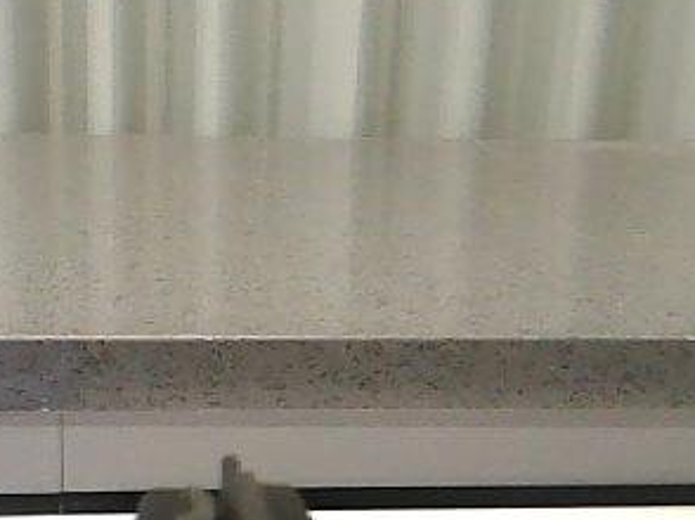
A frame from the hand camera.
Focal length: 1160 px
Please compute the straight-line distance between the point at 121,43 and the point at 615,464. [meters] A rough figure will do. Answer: 0.63 meters.
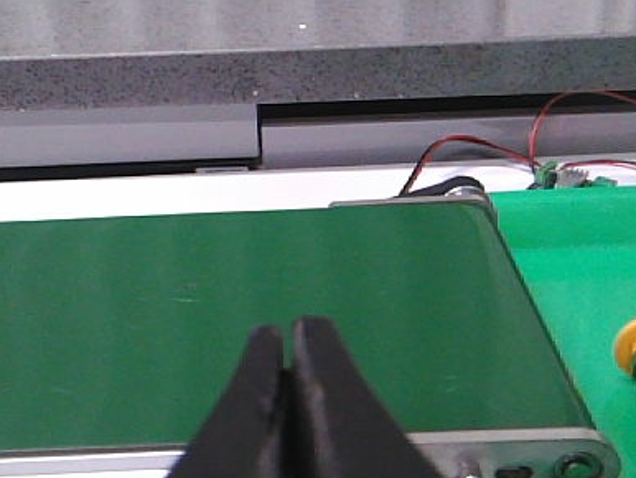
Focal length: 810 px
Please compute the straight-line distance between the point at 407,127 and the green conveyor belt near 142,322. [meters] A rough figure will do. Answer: 0.31 meters.
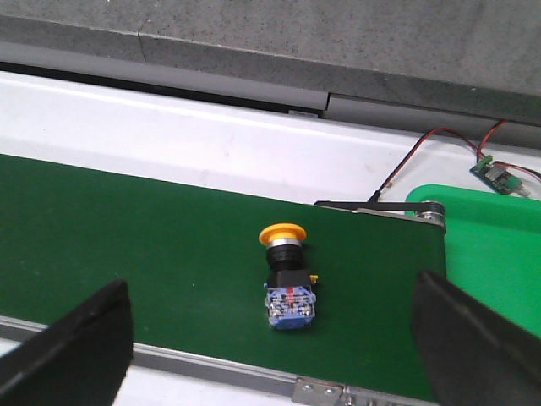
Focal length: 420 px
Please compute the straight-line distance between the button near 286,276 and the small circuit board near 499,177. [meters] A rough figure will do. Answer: 0.32 meters.
